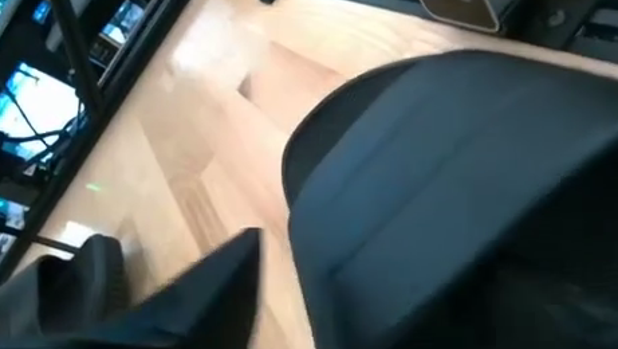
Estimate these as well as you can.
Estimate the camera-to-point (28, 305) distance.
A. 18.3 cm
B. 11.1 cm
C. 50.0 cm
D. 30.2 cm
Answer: D
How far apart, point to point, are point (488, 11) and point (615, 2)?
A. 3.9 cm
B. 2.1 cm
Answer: A
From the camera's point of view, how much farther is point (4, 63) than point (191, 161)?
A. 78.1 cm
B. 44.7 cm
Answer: B
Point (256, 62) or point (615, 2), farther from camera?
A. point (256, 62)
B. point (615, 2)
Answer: A
